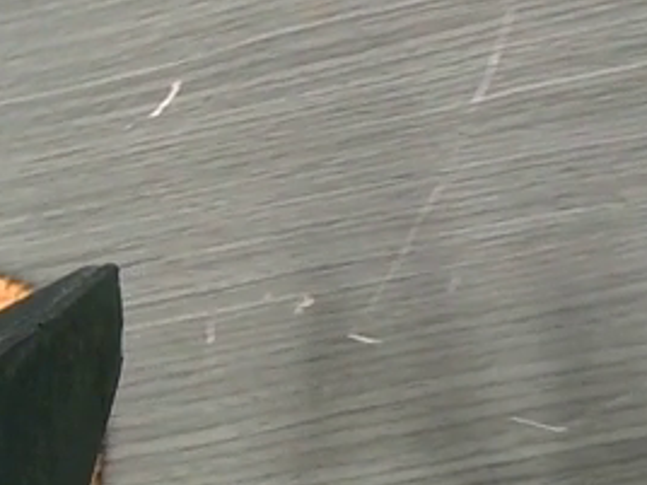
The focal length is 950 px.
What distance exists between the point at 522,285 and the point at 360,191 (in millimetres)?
49

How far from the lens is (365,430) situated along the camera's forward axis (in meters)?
0.233

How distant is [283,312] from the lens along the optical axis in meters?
0.246

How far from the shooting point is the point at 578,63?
240mm

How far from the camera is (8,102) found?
283mm

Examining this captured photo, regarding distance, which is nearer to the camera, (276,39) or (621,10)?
(621,10)

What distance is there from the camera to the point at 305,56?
0.261m

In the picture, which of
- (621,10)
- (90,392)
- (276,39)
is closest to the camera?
(90,392)

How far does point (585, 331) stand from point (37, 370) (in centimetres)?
14.2

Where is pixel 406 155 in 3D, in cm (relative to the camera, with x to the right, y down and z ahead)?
(2.2, -2.3, 24.7)

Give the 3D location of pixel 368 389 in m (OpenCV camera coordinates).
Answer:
(0.011, 0.036, 0.236)

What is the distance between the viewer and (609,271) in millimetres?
226

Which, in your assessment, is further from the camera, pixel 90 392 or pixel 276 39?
pixel 276 39

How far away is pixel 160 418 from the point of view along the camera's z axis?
248mm

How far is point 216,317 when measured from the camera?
25.0 cm

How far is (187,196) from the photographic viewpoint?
0.261 m

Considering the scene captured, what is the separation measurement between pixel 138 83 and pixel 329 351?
9.6 cm

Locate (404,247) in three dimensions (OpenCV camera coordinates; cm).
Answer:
(2.1, 0.1, 24.1)

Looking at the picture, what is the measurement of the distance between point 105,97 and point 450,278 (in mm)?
113

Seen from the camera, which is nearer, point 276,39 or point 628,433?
point 628,433

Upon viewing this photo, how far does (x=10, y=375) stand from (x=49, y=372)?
1.2 centimetres

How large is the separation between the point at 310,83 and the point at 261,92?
0.014m

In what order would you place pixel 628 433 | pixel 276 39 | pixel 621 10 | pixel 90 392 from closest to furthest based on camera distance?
pixel 90 392 → pixel 628 433 → pixel 621 10 → pixel 276 39
